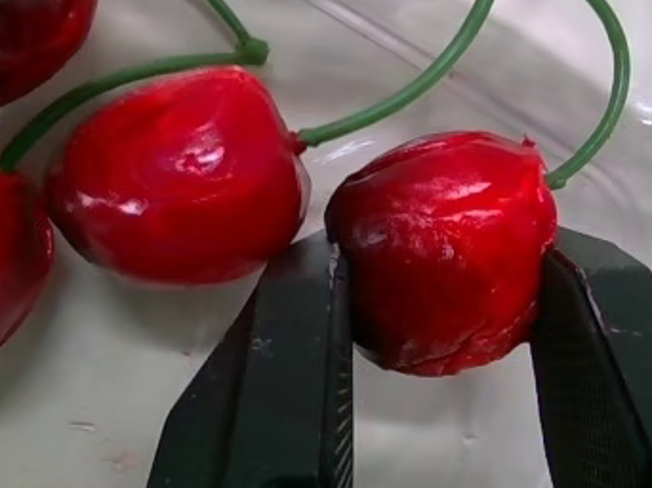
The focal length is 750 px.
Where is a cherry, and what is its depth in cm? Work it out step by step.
Pixel: (441, 231)
Opposite edges: (419, 140), (483, 364)
Span in pixels = √((483 - 419)² + (364 - 140)²) = 233 px
Real span ≈ 2.8 cm
Depth = focal length · real span / span in pixels = 750 · 2.8 / 233 = 9.0 cm
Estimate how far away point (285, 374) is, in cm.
6.7
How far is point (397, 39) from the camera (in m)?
0.116
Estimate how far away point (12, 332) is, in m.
0.100
